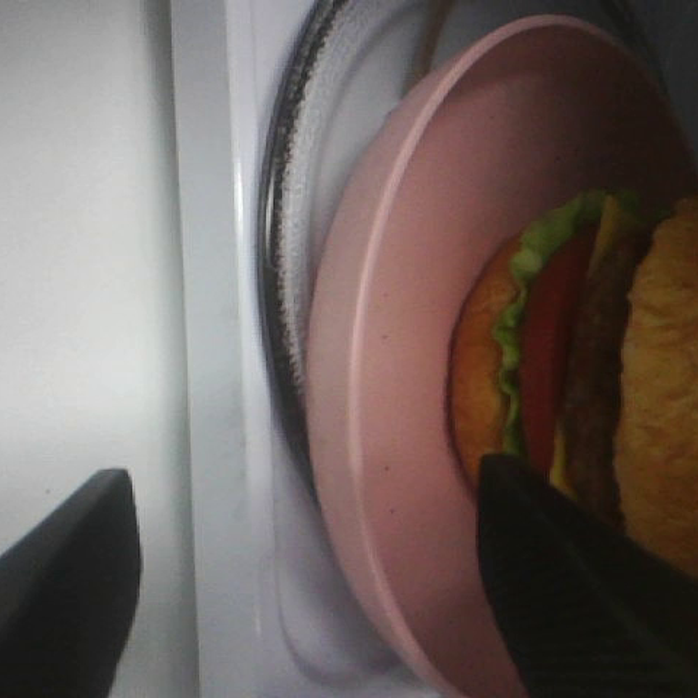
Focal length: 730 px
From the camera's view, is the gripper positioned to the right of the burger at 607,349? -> No.
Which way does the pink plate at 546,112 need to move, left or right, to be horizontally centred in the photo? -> left
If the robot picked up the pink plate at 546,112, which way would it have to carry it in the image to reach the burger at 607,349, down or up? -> down
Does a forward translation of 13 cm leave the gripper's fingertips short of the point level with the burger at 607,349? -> No.
